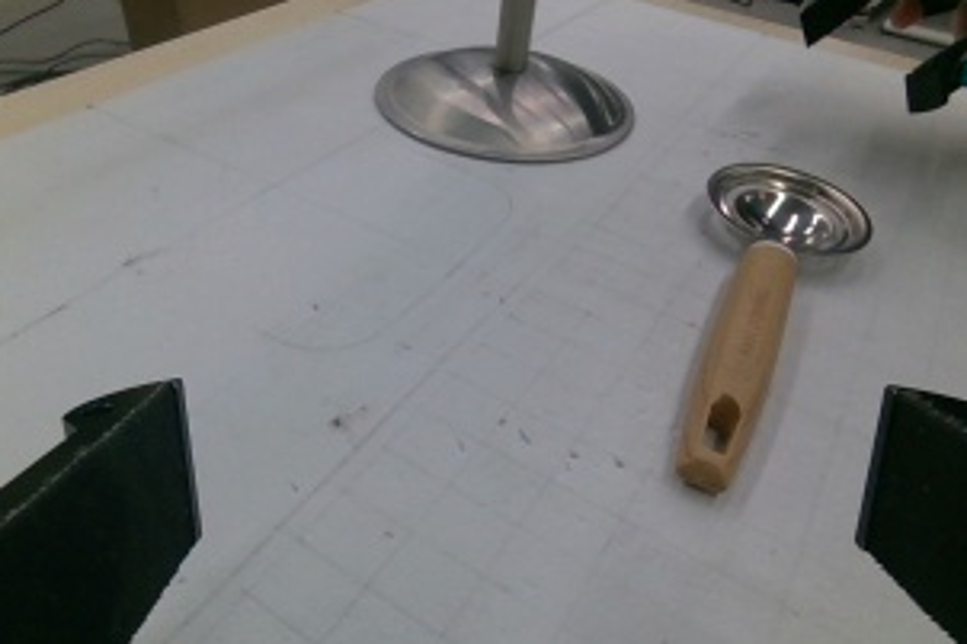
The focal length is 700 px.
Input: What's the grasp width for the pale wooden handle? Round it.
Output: Just about 2cm.
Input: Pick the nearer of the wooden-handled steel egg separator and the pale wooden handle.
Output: The pale wooden handle is in front.
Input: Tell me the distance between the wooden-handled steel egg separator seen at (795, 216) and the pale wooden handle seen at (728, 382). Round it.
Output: Close to 14cm.
